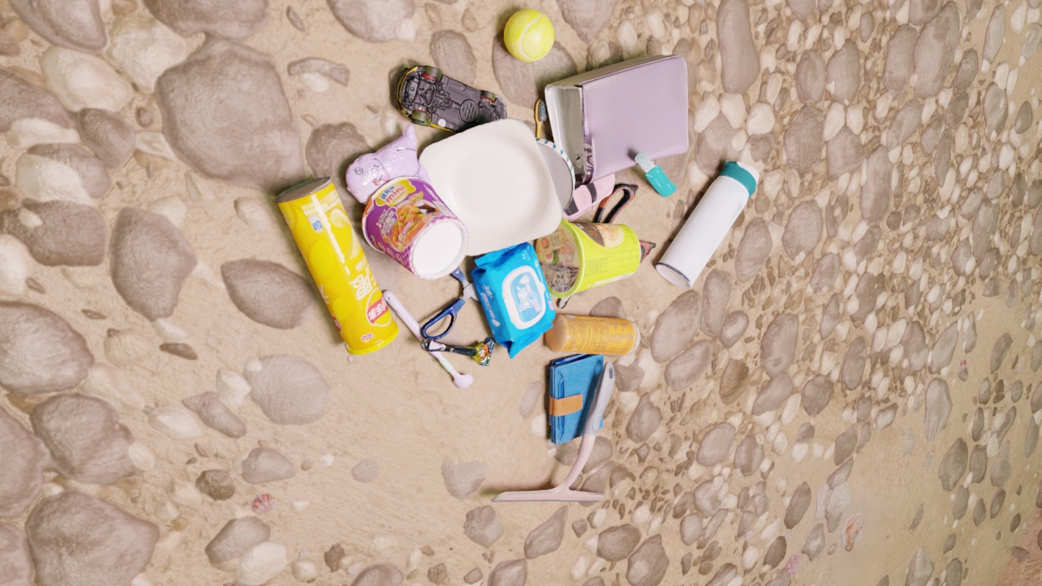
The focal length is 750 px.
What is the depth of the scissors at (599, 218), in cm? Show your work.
Edge pixels: (618, 183), (563, 309)
Real size across the view ~ 20.9 cm
Size in pixels = sqrt((618 - 563)**2 + (309 - 183)**2) = 137 px
Depth = focal length * real size / size in pixels = 750 * 20.9 / 137 = 114.4 cm
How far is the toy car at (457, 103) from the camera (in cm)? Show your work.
Edge pixels: (395, 87), (506, 115)
Real size across the view ~ 14.7 cm
Size in pixels = sqrt((506 - 395)**2 + (115 - 87)**2) = 114 px
Depth = focal length * real size / size in pixels = 750 * 14.7 / 114 = 96.7 cm
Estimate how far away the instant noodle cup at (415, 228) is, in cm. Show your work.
Edge pixels: (369, 197), (463, 260)
Real size across the view ~ 13.9 cm
Size in pixels = sqrt((463 - 369)**2 + (260 - 197)**2) = 113 px
Depth = focal length * real size / size in pixels = 750 * 13.9 / 113 = 92.3 cm
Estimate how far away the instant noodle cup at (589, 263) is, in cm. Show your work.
Edge pixels: (541, 266), (636, 235)
Real size across the view ~ 14.3 cm
Size in pixels = sqrt((636 - 541)**2 + (266 - 235)**2) = 100 px
Depth = focal length * real size / size in pixels = 750 * 14.3 / 100 = 107.2 cm
